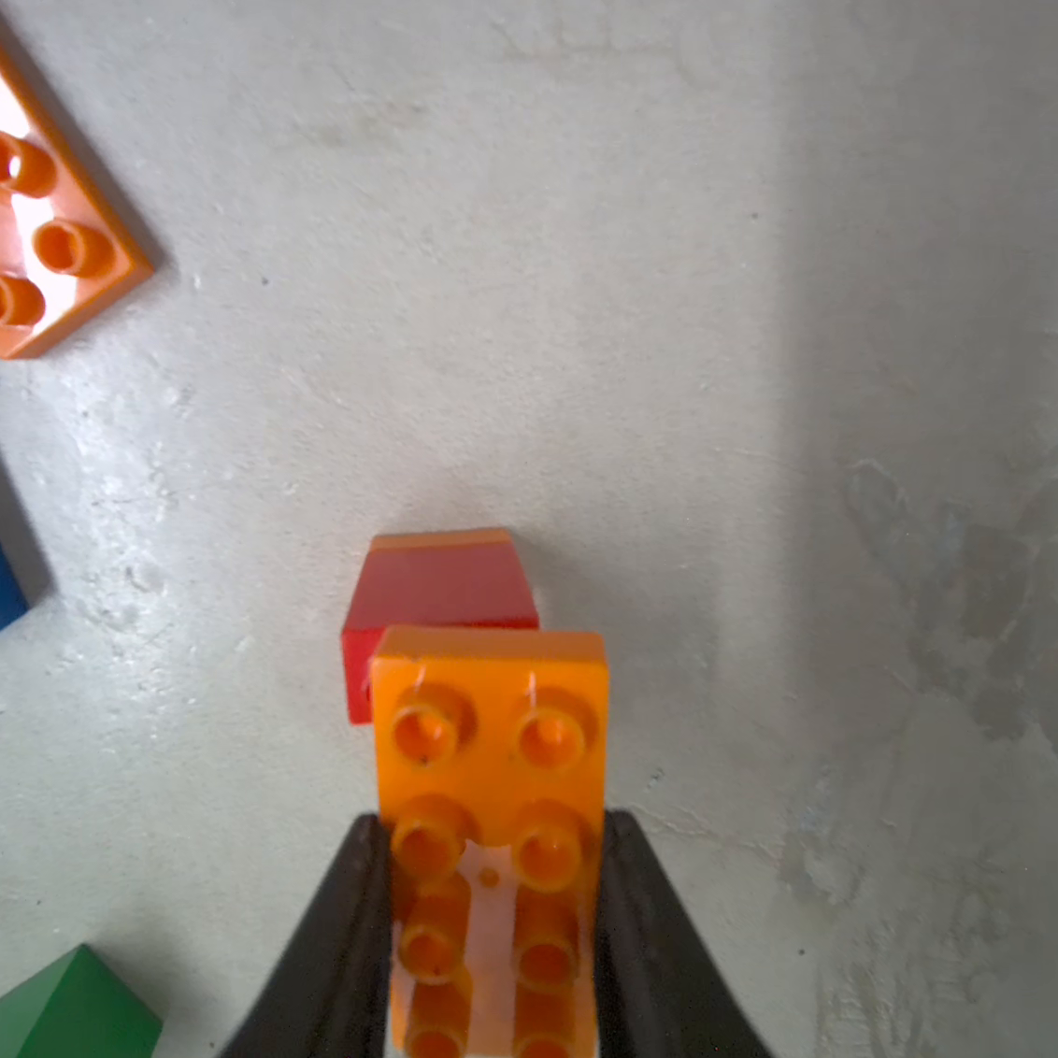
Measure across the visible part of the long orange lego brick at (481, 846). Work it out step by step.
True size ~ 3.0 cm
Edge pixels: (389, 846), (601, 846)
Size in the image = 601 - 389 = 212 px
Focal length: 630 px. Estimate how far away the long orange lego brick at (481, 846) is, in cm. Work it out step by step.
Distance from the camera = focal length * true size / size in the image = 630 * 3.0 / 212 = 8.9 cm
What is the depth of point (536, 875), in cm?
8.7
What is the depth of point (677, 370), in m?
0.145
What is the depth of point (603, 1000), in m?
0.085
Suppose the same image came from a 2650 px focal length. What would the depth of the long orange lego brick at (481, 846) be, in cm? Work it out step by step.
Distance from the camera = focal length * true size / size in the image = 2650 * 3.0 / 212 = 37.5 cm
